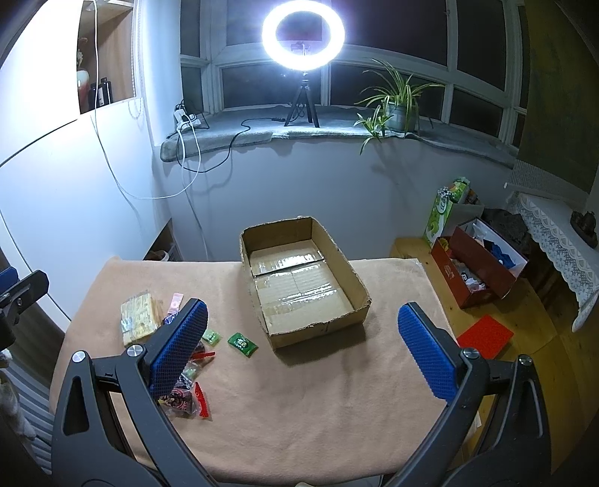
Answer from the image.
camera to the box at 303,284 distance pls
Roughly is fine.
43 centimetres
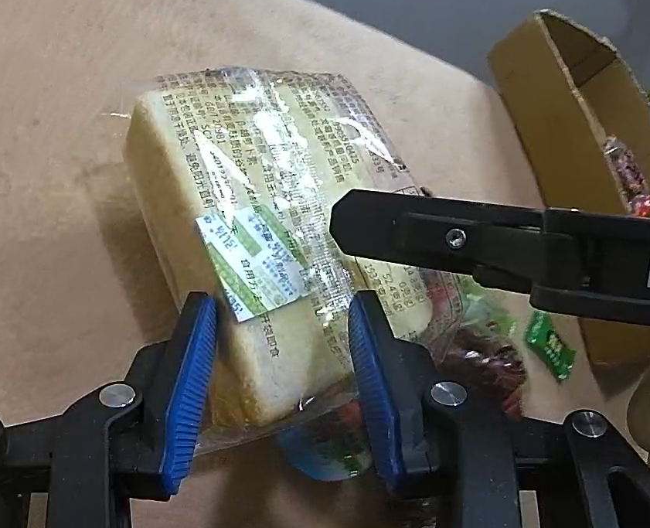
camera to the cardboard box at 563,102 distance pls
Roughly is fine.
27 centimetres
